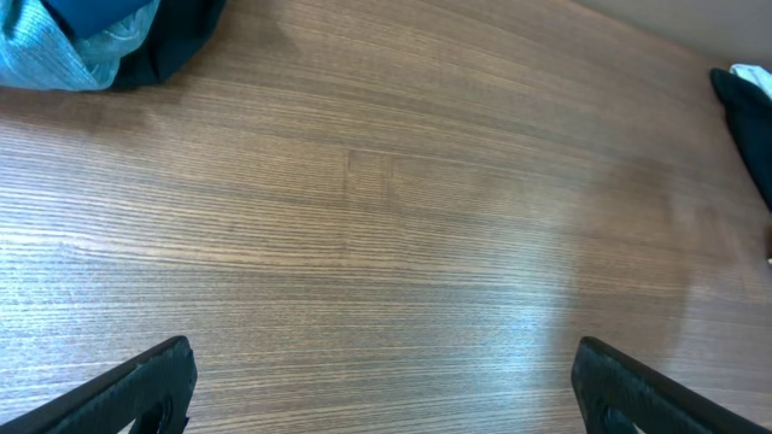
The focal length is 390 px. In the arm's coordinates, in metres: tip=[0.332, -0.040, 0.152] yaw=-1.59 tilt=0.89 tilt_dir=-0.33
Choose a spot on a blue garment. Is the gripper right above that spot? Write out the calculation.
Blue garment: pixel (46, 62)
Where the gripper would land: (287, 364)
Gap right in the image ≈ -0.138 m
Gap up in the image ≈ 0.134 m
Image right, in the arm's axes = (cos(yaw), sin(yaw)) = (cos(-1.59), sin(-1.59)) = (-0.019, -1.000)
Image up, in the arm's axes = (-sin(yaw), cos(yaw)) = (1.000, -0.019)
Move = gap right × image right + gap up × image up = -0.138 × (-0.019, -1.000) + 0.134 × (1.000, -0.019) = (0.137, 0.135) m
Target = tip + move = (0.332, -0.040) + (0.137, 0.135) = (0.469, 0.095) m
Length of the move = √(0.137² + 0.135²) = 0.192 m
Lined up (within 0.02 m)? 0.192 ≥ 0.02, so no
